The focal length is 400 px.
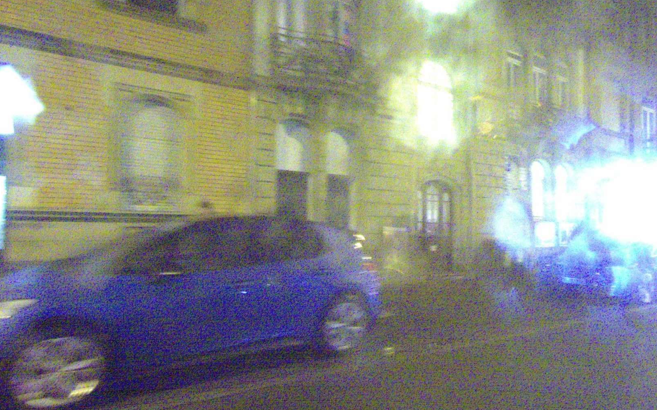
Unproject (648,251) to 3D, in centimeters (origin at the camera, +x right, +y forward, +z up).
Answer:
(668, 868, -95)

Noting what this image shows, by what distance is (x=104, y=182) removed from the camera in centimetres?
657

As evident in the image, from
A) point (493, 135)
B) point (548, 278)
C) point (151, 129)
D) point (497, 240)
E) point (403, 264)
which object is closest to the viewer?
point (151, 129)

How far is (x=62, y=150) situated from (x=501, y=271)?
10682mm

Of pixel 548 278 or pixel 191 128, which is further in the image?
pixel 548 278

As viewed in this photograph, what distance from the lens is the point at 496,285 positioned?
9647 mm

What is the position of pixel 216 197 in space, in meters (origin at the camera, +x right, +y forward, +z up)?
(-2.15, 7.63, 0.13)

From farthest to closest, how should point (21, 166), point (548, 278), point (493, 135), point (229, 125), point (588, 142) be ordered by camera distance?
point (588, 142) → point (493, 135) → point (548, 278) → point (229, 125) → point (21, 166)

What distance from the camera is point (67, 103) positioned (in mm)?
6313

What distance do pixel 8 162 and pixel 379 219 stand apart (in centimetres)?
728

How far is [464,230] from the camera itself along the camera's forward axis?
11.6 m

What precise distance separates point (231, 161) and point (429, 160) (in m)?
5.62

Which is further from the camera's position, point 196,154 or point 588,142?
point 588,142

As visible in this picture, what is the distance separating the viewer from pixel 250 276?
151 inches

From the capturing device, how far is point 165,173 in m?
7.34

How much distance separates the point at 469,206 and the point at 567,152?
17.9 feet

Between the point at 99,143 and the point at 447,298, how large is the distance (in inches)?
273

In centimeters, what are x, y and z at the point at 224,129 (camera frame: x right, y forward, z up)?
(-203, 775, 141)

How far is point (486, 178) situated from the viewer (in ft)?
39.7

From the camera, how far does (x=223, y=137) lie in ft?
25.5

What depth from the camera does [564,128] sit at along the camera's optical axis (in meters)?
14.8

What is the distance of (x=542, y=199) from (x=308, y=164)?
30.8 ft

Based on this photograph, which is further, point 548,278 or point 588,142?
point 588,142
